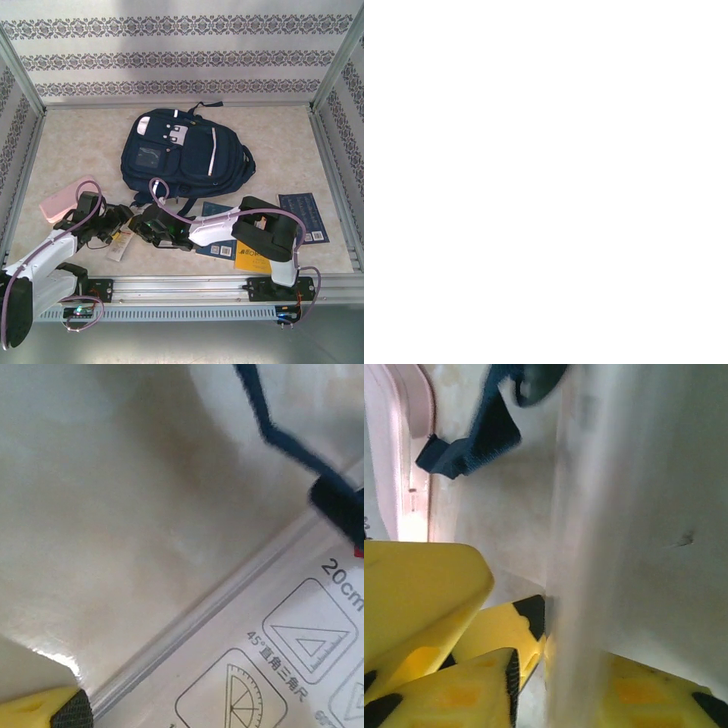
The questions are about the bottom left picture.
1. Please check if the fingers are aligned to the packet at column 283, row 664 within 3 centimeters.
yes
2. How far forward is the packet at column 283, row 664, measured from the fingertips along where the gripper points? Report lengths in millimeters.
28 millimeters from the fingertips.
